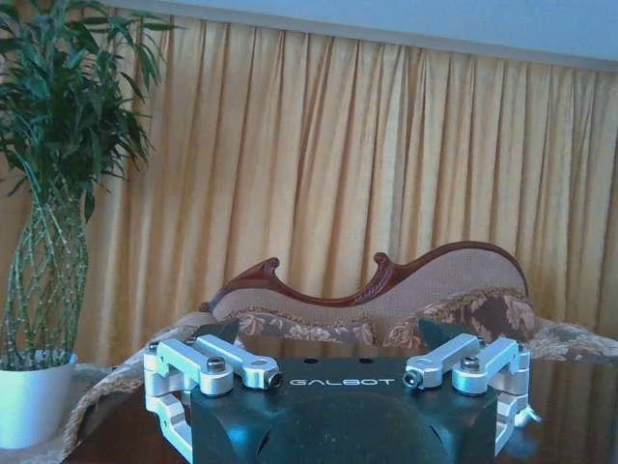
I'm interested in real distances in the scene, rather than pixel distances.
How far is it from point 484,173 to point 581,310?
1.185 metres

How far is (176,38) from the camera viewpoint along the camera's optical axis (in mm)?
2443

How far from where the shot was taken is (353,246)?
2.498 metres

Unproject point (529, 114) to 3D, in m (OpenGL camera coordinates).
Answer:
(1.514, 0.846, -2.620)

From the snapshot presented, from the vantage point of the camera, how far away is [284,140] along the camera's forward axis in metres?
2.484

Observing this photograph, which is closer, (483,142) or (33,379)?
(33,379)

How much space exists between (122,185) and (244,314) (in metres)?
1.343

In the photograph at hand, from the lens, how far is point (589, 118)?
8.714 ft

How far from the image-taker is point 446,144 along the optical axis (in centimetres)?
258.3

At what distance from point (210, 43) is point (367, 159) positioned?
1263 millimetres

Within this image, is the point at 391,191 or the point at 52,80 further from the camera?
the point at 391,191

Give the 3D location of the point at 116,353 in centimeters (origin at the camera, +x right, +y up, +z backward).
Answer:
(-124.0, -74.2, -240.2)

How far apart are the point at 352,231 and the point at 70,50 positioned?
1.846 meters

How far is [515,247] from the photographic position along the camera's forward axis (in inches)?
102.00

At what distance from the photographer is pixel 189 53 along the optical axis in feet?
8.029

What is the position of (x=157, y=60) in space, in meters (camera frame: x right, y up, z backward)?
(-0.980, 1.126, -2.414)

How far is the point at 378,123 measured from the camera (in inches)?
99.30

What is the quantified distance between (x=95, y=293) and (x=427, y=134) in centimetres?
239.2

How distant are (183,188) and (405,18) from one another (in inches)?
65.64

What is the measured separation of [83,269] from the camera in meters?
1.819

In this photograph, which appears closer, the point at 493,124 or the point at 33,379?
the point at 33,379
